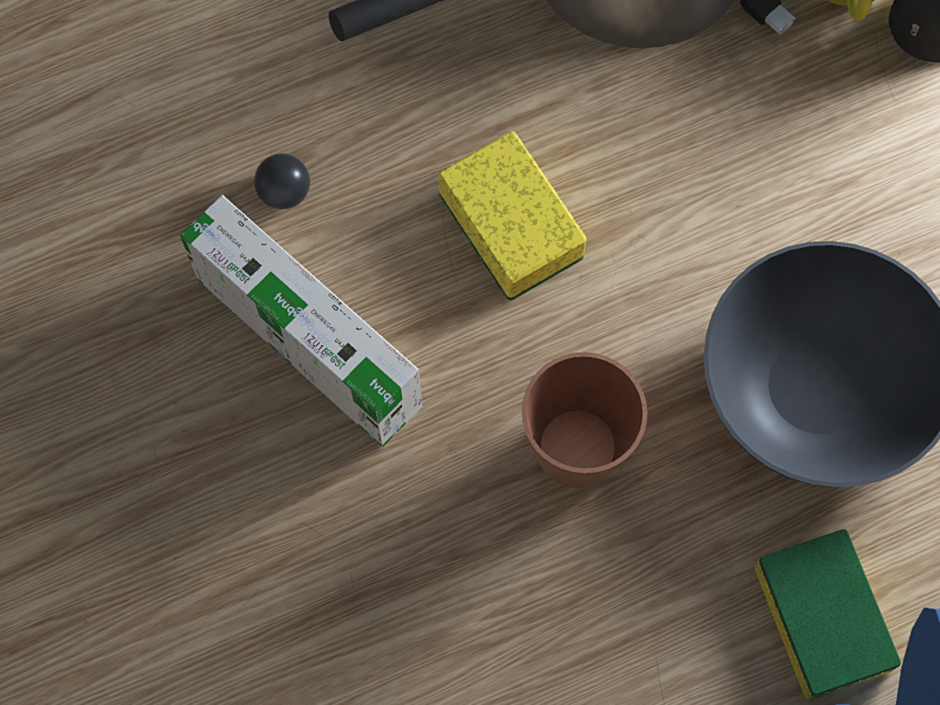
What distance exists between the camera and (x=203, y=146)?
137.8 cm

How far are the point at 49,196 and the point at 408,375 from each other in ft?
1.053

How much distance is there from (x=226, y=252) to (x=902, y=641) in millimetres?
520

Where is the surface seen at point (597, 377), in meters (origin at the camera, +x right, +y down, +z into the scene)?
(0.084, 0.017, 1.259)

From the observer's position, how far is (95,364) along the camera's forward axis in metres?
1.327

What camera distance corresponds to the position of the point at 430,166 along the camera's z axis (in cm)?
137.3

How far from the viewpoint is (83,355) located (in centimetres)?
132.9

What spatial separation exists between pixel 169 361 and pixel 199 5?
0.914 ft

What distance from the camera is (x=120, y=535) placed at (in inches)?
50.77

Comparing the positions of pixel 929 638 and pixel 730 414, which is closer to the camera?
pixel 929 638

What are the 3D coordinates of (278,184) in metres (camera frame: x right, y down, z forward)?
(-0.134, -0.118, 1.328)

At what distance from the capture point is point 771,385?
51.84 inches

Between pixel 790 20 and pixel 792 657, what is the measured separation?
1.535ft

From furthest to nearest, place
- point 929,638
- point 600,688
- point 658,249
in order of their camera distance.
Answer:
1. point 658,249
2. point 600,688
3. point 929,638

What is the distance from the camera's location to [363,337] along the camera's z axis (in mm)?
1241

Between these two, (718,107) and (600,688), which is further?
(718,107)

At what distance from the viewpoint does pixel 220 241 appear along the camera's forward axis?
1.262 metres
